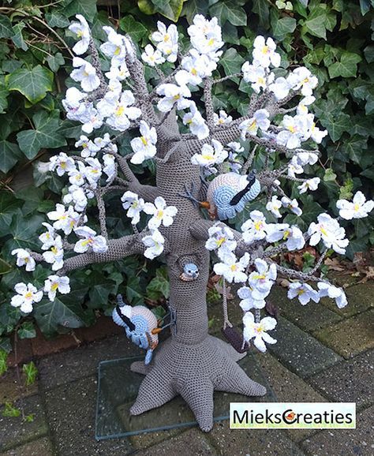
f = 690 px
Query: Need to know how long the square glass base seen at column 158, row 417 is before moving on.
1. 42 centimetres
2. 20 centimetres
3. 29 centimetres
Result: 3
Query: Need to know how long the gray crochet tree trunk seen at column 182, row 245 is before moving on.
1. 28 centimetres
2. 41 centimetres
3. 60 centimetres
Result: 3
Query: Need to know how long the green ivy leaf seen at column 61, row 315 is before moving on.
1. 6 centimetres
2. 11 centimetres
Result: 2
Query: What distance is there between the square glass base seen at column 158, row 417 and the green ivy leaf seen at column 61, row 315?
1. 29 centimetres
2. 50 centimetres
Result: 1
